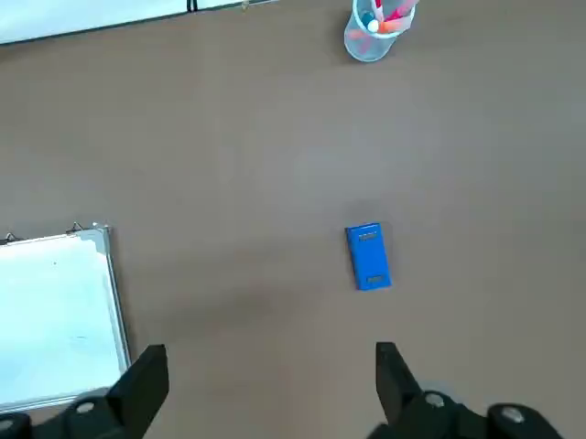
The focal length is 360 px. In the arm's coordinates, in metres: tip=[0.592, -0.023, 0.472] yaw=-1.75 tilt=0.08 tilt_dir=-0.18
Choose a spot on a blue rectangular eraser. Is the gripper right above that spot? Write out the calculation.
Blue rectangular eraser: pixel (364, 238)
Spot straight below the gripper: (290, 242)
Error right in the image ≈ 0.123 m
Error up in the image ≈ 0.009 m
Image right, in the arm's axes = (cos(yaw), sin(yaw)) = (cos(-1.75), sin(-1.75)) = (-0.178, -0.984)
Image up, in the arm's axes = (-sin(yaw), cos(yaw)) = (0.984, -0.178)
Move = error right * image right + error up * image up = 0.123 * (-0.178, -0.984) + 0.009 * (0.984, -0.178) = (-0.013, -0.123) m
New position = tip + move = (0.592, -0.023) + (-0.013, -0.123) = (0.579, -0.146) m
Length of the move = sqrt((-0.013)^2 + (-0.123)^2) = 0.124 m
Lined up (within 0.02 m)? 0.124 >= 0.02, so no
